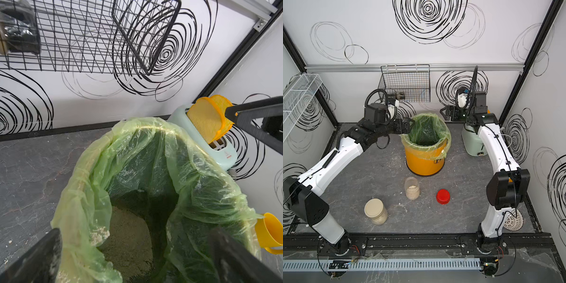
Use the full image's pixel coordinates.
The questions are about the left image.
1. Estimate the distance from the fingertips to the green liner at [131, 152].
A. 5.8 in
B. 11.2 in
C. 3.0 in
A. 5.8 in
